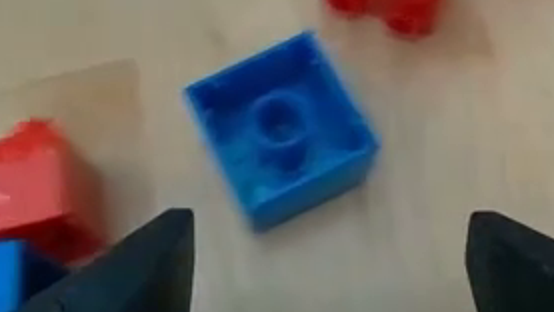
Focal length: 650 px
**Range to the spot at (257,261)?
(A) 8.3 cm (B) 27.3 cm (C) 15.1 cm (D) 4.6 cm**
C

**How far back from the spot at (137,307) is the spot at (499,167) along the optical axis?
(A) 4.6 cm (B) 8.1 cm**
B

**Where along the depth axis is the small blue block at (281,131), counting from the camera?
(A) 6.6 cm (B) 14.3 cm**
B

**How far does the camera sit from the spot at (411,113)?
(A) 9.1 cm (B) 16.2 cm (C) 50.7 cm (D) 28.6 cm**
B

